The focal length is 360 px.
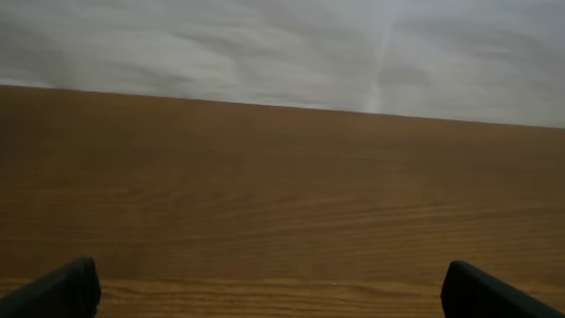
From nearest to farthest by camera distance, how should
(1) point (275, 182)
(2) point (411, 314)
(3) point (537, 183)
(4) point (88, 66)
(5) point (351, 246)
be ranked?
(2) point (411, 314)
(5) point (351, 246)
(1) point (275, 182)
(3) point (537, 183)
(4) point (88, 66)

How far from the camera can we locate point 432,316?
30.8 cm

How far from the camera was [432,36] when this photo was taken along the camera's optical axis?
0.608m

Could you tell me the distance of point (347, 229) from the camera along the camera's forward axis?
0.386 metres

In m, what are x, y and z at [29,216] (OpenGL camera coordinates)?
(-0.246, -0.056, -0.336)

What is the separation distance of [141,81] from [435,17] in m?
0.503

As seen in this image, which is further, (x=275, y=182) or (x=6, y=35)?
(x=6, y=35)

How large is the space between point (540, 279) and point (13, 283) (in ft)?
1.564

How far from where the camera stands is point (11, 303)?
70 mm

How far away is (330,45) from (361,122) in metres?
0.141

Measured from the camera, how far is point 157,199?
1.258 ft

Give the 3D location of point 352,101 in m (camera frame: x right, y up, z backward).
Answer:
(0.128, 0.106, -0.657)

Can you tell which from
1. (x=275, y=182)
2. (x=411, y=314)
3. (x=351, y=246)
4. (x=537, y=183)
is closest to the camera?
(x=411, y=314)

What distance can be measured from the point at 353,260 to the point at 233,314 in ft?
0.423

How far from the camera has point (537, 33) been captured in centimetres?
62.4

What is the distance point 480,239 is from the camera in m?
0.404

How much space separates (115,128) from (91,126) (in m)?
0.034

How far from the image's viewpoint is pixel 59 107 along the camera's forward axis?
529mm

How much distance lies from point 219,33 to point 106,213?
1.129 feet

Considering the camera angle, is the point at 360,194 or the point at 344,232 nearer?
the point at 344,232

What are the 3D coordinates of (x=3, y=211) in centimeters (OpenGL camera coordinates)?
(-27.3, -5.2, -33.8)

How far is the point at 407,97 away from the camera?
666mm

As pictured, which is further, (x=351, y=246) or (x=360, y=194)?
(x=360, y=194)
